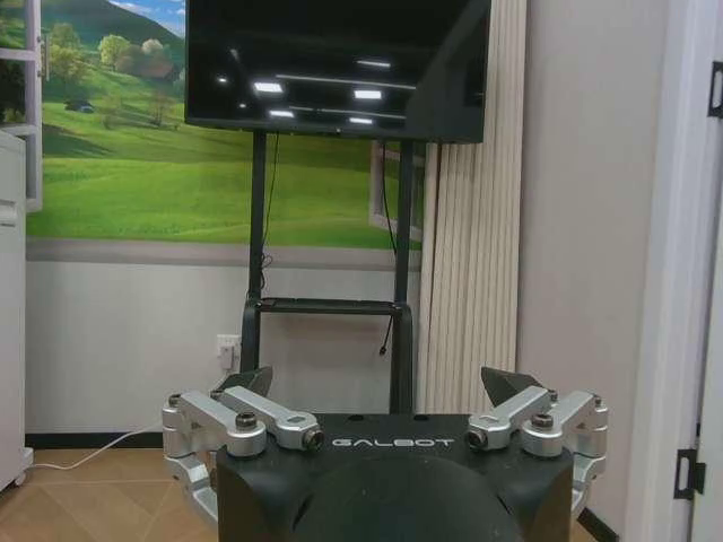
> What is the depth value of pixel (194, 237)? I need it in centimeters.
163.8 centimeters
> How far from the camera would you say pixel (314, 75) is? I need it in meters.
1.409 meters
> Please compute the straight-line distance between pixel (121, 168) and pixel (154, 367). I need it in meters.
0.741 meters
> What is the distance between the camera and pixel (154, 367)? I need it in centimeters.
165.5 centimeters
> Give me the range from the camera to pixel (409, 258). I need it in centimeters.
161.7 centimeters
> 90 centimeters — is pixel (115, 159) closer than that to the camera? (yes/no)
no
